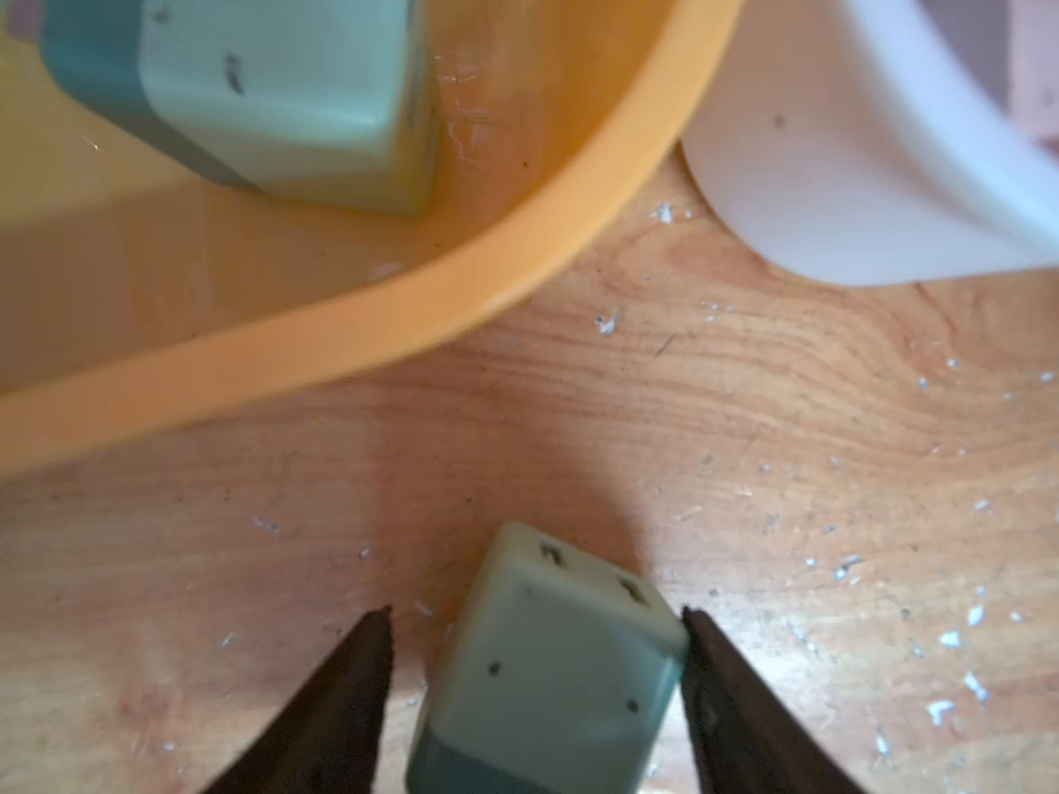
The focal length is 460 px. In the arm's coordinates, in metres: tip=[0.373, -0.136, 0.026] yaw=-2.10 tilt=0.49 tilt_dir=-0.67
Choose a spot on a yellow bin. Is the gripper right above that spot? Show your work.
Yellow bin: at (97, 296)
Spot straight below the gripper: (525, 605)
Error right in the image ≈ -0.091 m
Error up in the image ≈ 0.066 m
Image right, in the arm's axes = (cos(yaw), sin(yaw)) = (cos(-2.10), sin(-2.10)) = (-0.505, -0.863)
Image up, in the arm's axes = (-sin(yaw), cos(yaw)) = (0.863, -0.505)
Move = error right × image right + error up × image up = -0.091 × (-0.505, -0.863) + 0.066 × (0.863, -0.505) = (0.103, 0.045) m
Goal = tip + move = (0.373, -0.136) + (0.103, 0.045) = (0.476, -0.091) m
Length of the move = √(0.103² + 0.045²) = 0.112 m
Lined up (within 0.02 m)? 0.112 ≥ 0.02, so no
